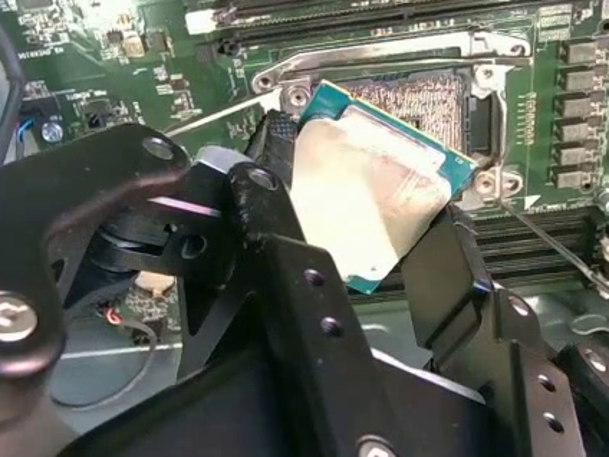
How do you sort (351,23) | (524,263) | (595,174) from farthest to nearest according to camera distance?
1. (524,263)
2. (595,174)
3. (351,23)

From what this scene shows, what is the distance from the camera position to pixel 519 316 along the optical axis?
11.4cm

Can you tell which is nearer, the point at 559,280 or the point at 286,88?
the point at 286,88

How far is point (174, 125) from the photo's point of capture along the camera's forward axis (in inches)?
8.84

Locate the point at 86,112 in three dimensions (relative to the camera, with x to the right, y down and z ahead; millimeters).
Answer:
(-84, -45, 223)

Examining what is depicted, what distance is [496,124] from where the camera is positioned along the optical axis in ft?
0.715

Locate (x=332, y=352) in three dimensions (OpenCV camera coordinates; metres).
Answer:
(0.004, 0.016, 0.074)

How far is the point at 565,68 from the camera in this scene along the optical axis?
0.206m

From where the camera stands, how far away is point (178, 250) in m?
0.106

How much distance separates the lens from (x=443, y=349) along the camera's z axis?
0.398ft

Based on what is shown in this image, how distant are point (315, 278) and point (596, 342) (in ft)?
0.661

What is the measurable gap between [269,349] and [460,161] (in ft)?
0.271

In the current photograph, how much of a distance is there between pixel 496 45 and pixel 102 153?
15.8cm

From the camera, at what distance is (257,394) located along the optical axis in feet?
0.235

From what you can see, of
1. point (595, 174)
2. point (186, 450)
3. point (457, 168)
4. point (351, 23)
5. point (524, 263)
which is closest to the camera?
point (186, 450)

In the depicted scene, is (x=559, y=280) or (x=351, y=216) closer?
(x=351, y=216)

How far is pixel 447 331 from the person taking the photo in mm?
124

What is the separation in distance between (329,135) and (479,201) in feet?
0.404

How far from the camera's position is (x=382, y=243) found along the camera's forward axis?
6.02 inches

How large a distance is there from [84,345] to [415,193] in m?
0.212

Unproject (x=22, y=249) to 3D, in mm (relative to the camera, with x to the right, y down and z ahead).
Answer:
(-34, 3, 70)

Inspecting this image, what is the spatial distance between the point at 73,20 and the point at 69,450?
184mm

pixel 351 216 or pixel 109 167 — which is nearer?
pixel 109 167
